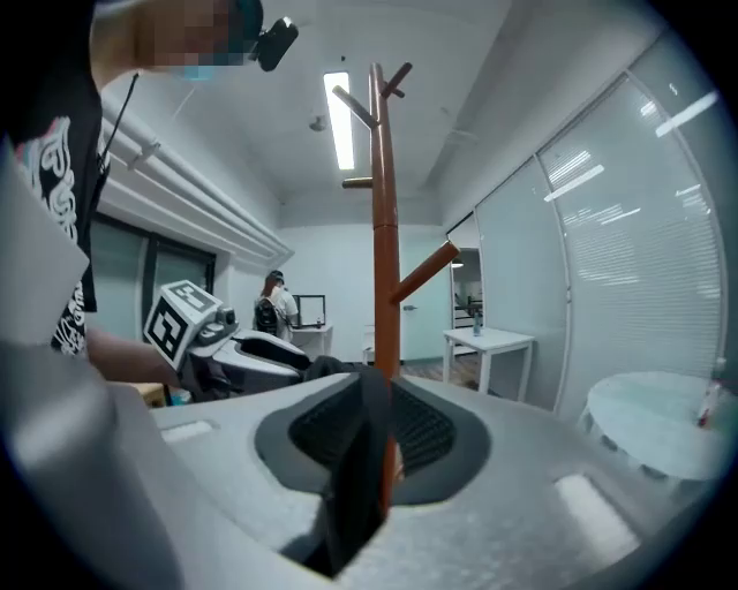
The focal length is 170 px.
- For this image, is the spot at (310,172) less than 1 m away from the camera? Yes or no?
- No.
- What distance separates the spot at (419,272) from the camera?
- Around 0.18 m.
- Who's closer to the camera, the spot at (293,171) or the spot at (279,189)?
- The spot at (293,171).
